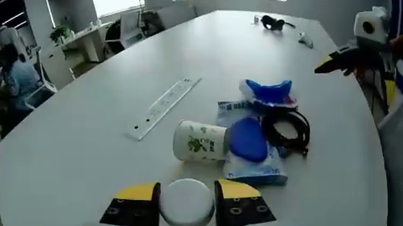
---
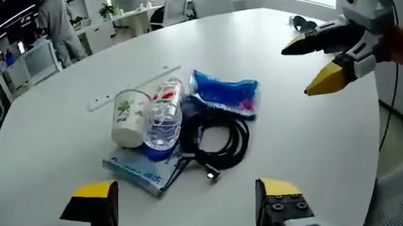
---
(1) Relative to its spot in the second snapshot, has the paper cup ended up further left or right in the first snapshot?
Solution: right
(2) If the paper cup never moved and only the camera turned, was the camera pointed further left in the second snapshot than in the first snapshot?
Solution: no
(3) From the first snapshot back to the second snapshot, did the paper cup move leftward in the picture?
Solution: yes
